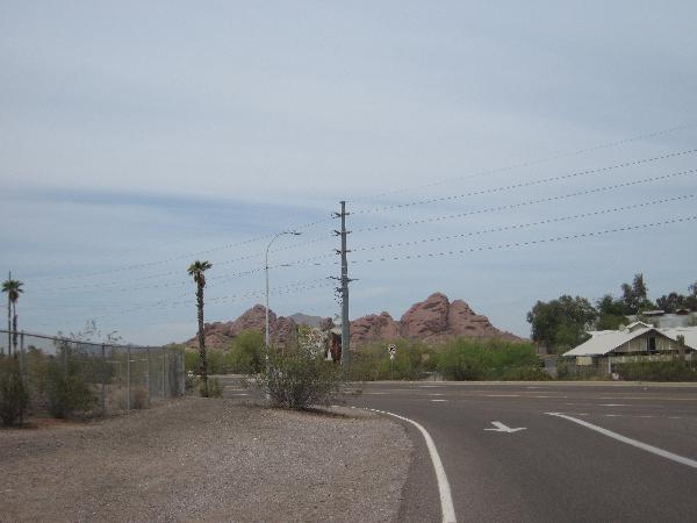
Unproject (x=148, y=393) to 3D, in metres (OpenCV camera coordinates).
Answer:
(-6.80, 4.48, 30.81)

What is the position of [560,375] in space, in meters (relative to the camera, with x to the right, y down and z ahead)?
(16.60, 8.96, 71.06)

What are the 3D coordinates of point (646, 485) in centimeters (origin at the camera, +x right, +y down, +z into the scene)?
(393, 295, 1198)

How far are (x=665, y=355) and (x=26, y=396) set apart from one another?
65126 millimetres

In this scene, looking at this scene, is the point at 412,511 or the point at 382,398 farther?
the point at 382,398

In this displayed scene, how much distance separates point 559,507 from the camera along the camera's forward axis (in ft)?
34.7

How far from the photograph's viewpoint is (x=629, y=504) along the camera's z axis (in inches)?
414

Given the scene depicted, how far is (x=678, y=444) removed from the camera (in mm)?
17266

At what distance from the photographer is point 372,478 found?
1411 centimetres

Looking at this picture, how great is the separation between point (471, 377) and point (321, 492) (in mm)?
66557

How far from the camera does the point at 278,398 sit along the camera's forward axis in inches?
1190

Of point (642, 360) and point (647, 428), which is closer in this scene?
point (647, 428)

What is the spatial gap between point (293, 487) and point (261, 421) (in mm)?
12097

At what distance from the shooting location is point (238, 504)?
1193cm

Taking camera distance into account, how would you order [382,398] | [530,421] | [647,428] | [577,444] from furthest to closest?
[382,398], [530,421], [647,428], [577,444]

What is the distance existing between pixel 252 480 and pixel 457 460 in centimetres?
395

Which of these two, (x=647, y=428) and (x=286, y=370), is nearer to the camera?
(x=647, y=428)

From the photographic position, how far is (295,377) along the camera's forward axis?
29.5 metres

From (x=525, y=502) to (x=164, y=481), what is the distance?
5.91 meters

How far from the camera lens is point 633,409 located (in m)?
29.8

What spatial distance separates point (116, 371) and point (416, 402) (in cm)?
1543

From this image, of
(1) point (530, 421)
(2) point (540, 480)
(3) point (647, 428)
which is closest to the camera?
(2) point (540, 480)

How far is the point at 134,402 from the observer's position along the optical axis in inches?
1150
